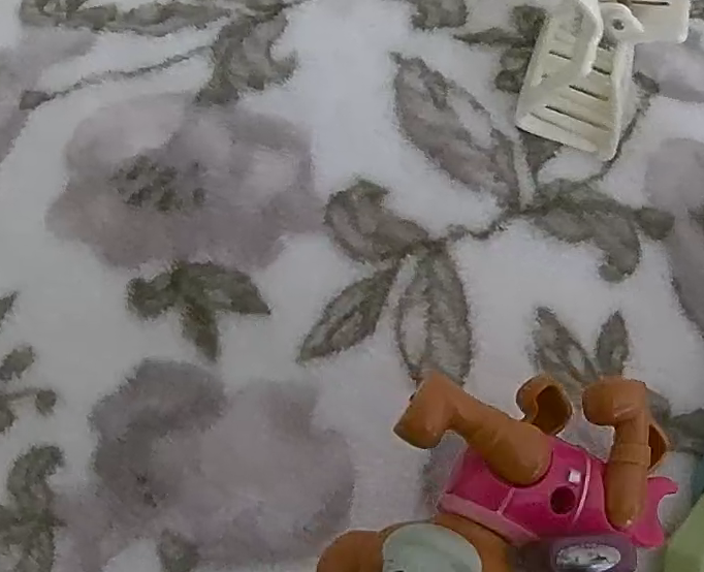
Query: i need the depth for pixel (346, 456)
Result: It's 13.8cm away.
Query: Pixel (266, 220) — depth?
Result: Somewhere near 16.0cm.
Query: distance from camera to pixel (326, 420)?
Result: Roughly 14.1cm from the viewpoint.
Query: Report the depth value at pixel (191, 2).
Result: Depth: 18.9cm.
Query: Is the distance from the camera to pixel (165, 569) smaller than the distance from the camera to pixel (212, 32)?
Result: yes
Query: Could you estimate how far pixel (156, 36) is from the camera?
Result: Pixel (156, 36) sits about 18.3cm away.
